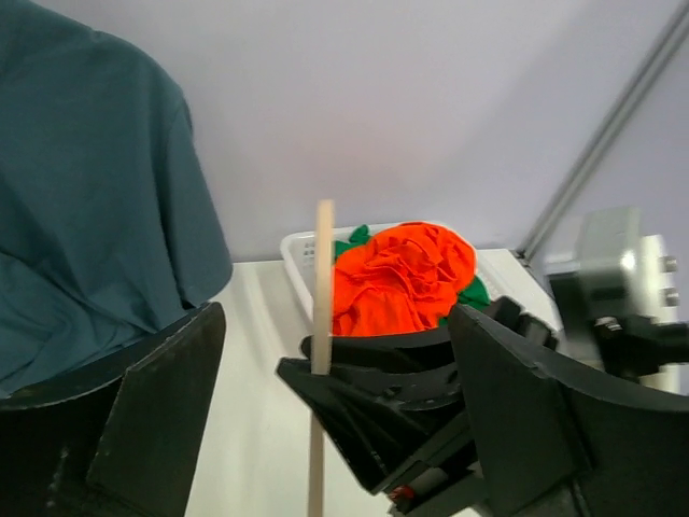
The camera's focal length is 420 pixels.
Between point (509, 86) and point (87, 477), the greater distance from the camera belongs to point (509, 86).
By my estimate, point (636, 266) is 11.0 centimeters from the camera.
Between point (434, 165) and point (449, 67), the greater distance from the camera belongs to point (434, 165).
